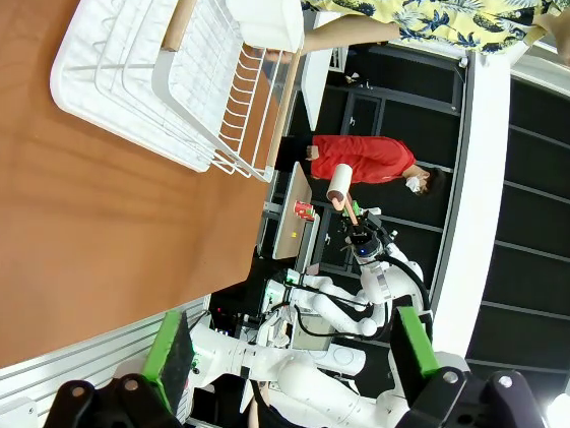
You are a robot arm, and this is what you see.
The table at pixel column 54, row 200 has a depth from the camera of 0.31 meters.
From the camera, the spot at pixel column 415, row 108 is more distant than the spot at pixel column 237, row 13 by 3.27 meters.
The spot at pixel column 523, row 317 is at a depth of 3.23 meters.
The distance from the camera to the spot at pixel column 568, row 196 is 3.22 meters.
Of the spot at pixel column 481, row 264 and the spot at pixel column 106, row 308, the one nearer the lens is the spot at pixel column 106, row 308.
